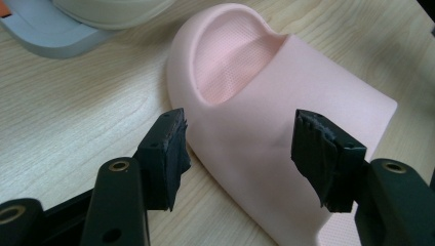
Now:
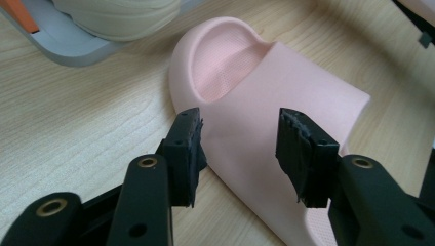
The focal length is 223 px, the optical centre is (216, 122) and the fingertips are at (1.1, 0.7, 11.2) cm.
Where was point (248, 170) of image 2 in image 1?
[253, 176]
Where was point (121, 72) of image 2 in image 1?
[112, 65]
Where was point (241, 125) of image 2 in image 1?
[250, 132]
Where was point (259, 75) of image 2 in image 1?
[271, 74]
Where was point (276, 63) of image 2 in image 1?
[291, 60]
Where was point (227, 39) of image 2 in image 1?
[233, 29]
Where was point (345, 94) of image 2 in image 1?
[368, 100]
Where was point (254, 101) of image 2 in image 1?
[266, 106]
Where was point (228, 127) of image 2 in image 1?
[234, 134]
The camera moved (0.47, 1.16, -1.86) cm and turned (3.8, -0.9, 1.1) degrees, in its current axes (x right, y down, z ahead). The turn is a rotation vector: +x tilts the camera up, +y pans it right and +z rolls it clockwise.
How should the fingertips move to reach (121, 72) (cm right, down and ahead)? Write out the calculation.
Same point in image 1: (112, 65)
Lens distortion: small
Without the rotation = (112, 65) rotated by (-3.8, 0.9, -1.1) degrees = (117, 83)
Shift in y = 83 - 72 = 11 px
Pixels from centre = 83 - 122 = -39 px
Depth = (focal length * move down - pixels from centre * move ahead) / shift = (223 * 1.16 - (-39) * (-1.86)) / 11 = (258.68 - 72.54) / 11 = 186.14 / 11 = 16.9 cm
Right of the camera = (x - centre x) * depth / focal length = (121 - 216) * 16.9 / 223 = -7.2 cm
Down from the camera = (y - centre y) * depth / focal length = (72 - 122) * 16.9 / 223 = -3.8 cm
From the fingertips = (right, down, depth) - fingertips = (-7.2, -3.8, 16.9) - (1.1, 0.7, 11.2) = (-8.3, -4.5, 5.7) cm
Between the fingers? no
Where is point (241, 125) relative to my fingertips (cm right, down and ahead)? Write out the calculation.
Same point in image 1: (250, 132)
Lens distortion: small
Without the rotation = (250, 132) rotated by (-3.8, 0.9, -1.1) degrees = (254, 146)
Shift in y = 146 - 125 = 21 px
Pixels from centre = 146 - 122 = 24 px
Depth = (focal length * move down - pixels from centre * move ahead) / shift = (223 * 1.16 - 24 * (-1.86)) / 21 = (258.68 - (-44.64)) / 21 = 303.32 / 21 = 14.4 cm
Right of the camera = (x - centre x) * depth / focal length = (241 - 216) * 14.4 / 223 = 1.6 cm
Down from the camera = (y - centre y) * depth / focal length = (125 - 122) * 14.4 / 223 = 0.2 cm
From the fingertips = (right, down, depth) - fingertips = (1.6, 0.2, 14.4) - (1.1, 0.7, 11.2) = (0.5, -0.5, 3.2) cm
Between the fingers? no
